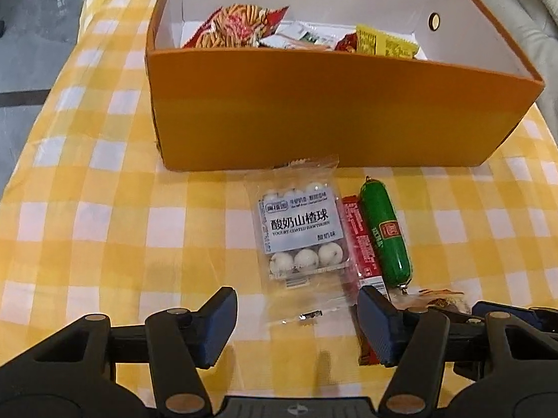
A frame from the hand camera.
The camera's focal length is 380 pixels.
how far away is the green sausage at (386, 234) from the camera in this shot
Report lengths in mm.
263 mm

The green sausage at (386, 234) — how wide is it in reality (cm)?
2.2 cm

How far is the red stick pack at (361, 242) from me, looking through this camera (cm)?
26.2 cm

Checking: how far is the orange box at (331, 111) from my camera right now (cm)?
24.6 cm

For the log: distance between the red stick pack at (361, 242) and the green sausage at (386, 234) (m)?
0.019 m

